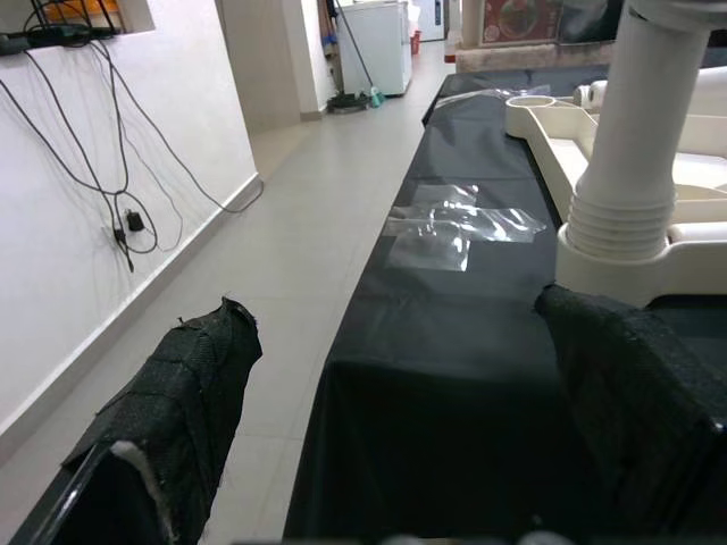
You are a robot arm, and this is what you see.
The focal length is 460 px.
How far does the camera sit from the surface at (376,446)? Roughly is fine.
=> 24 cm or so.
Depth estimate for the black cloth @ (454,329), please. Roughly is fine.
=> Close to 25 cm.
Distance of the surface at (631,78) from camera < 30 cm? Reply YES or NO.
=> YES.
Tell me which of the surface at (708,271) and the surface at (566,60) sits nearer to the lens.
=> The surface at (708,271) is closer.
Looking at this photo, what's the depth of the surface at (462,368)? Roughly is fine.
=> The surface at (462,368) sits about 22 cm away.
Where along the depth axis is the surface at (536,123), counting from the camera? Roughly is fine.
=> I'd say 46 cm.
